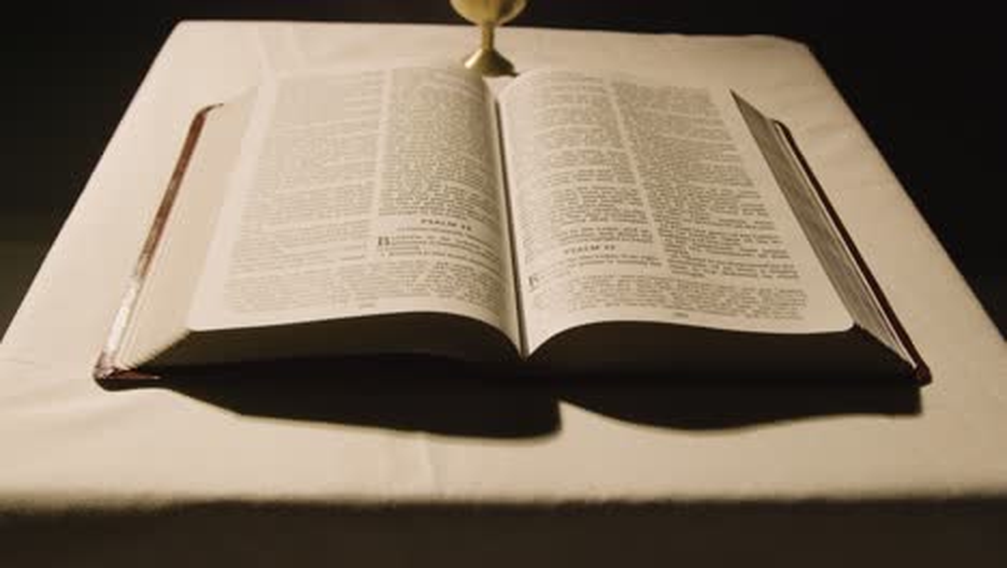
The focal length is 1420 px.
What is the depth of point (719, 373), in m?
0.611
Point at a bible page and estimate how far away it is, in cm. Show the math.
Position in the image: (650, 211)
Edges: (504, 130), (848, 323)
Apparent size = √((848 − 504)² + (323 − 130)²) = 394 px
Real size ≈ 18.2 cm
Depth = focal length × real size ÷ apparent size = 1420 × 18.2 ÷ 394 = 65.6 cm
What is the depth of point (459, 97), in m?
0.727
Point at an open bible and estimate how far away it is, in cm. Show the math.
Position in the image: (502, 233)
Edges: (160, 220), (851, 246)
Apparent size = √((851 − 160)² + (246 − 220)²) = 691 px
Real size ≈ 30.9 cm
Depth = focal length × real size ÷ apparent size = 1420 × 30.9 ÷ 691 = 63.5 cm
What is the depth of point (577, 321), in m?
0.587
